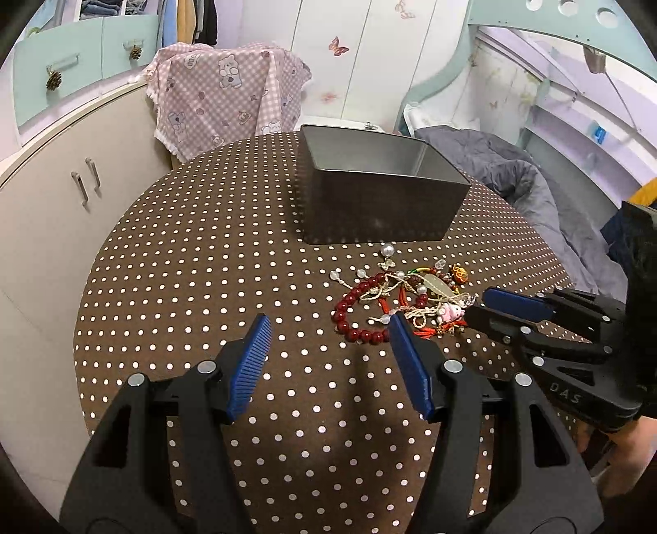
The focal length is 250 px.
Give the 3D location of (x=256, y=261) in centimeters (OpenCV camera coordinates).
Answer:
(-5.3, 0.6, 18.1)

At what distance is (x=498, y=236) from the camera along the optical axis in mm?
272

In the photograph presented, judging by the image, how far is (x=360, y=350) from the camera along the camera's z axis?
14.7cm

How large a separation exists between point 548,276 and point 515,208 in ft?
2.67

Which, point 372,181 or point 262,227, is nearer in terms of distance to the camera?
point 372,181

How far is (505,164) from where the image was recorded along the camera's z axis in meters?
0.92

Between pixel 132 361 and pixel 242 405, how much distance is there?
0.323 ft

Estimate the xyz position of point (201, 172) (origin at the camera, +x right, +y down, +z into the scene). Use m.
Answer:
(-0.146, -0.093, 0.253)

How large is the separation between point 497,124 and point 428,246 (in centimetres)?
199.0

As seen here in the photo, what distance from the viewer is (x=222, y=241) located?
0.618 feet

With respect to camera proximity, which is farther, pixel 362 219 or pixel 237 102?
pixel 237 102

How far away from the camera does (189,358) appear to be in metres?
0.12

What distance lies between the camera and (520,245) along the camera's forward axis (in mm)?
272

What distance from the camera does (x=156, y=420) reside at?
51 mm

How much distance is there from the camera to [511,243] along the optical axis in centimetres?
26.7

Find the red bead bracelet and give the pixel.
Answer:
(357, 312)

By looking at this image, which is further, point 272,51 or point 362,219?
point 272,51

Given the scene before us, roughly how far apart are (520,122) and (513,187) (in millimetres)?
1159
